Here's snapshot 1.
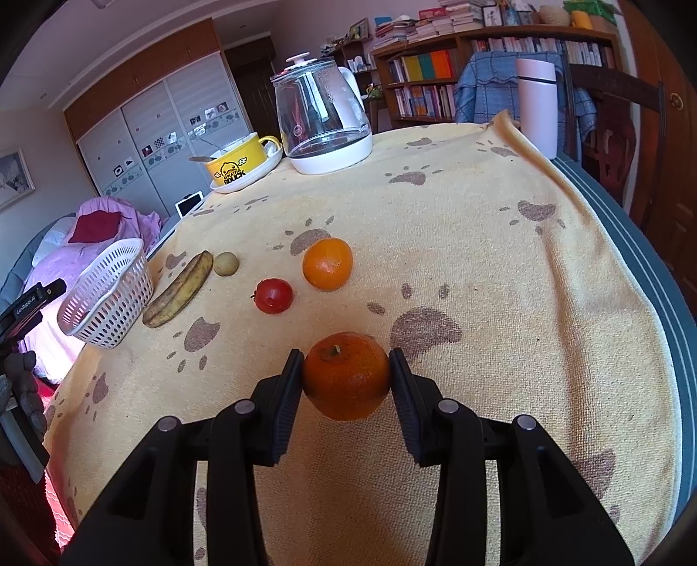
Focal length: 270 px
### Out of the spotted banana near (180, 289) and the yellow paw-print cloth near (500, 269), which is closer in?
yellow paw-print cloth

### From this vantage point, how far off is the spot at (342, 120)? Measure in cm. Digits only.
36.0

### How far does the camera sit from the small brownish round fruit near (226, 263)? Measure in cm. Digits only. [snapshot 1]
26.0

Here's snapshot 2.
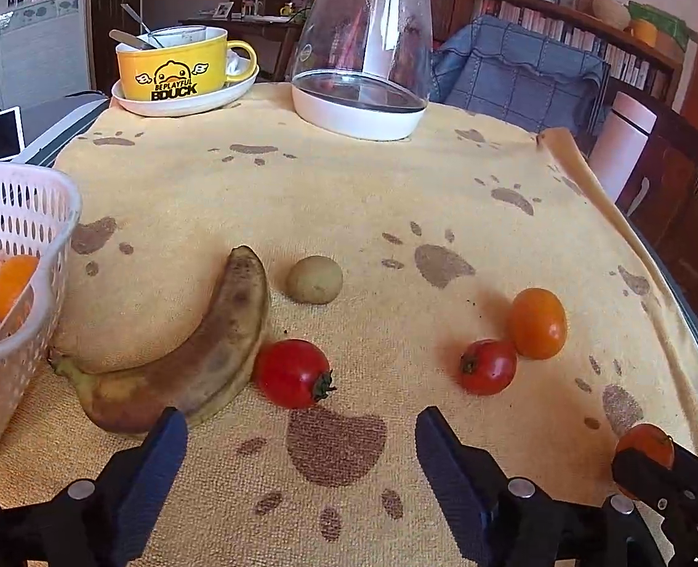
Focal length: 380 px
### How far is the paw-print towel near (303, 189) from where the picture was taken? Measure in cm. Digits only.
27.1

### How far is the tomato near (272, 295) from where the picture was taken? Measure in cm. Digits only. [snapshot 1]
19.7

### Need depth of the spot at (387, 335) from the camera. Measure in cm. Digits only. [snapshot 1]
16.7

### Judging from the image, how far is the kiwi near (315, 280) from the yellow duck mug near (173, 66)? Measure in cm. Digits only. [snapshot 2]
31.1

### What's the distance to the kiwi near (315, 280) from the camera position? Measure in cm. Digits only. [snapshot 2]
19.0

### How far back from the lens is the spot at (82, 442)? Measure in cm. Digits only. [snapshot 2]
11.9

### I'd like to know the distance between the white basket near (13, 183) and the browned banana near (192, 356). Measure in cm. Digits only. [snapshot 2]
14.0

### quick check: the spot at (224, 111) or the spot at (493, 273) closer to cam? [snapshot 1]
spot at (493, 273)

